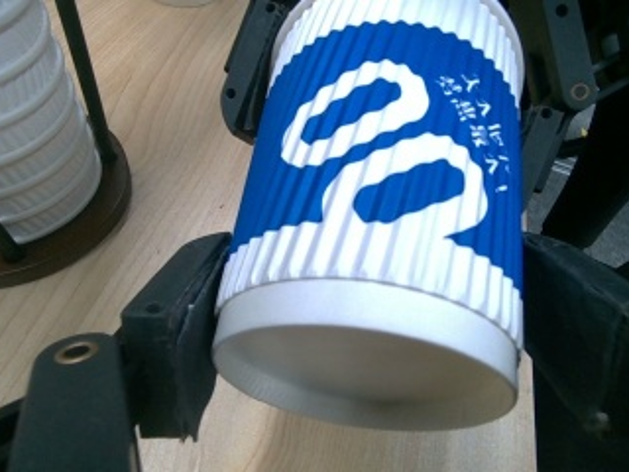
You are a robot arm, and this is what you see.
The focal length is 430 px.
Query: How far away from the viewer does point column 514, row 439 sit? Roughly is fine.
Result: roughly 18 cm
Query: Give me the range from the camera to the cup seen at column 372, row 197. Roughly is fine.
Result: roughly 6 cm
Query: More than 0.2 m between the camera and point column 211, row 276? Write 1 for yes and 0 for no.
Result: 0
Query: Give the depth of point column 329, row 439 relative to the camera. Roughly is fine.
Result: roughly 17 cm
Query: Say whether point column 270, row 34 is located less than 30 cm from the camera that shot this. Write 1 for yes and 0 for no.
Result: 1
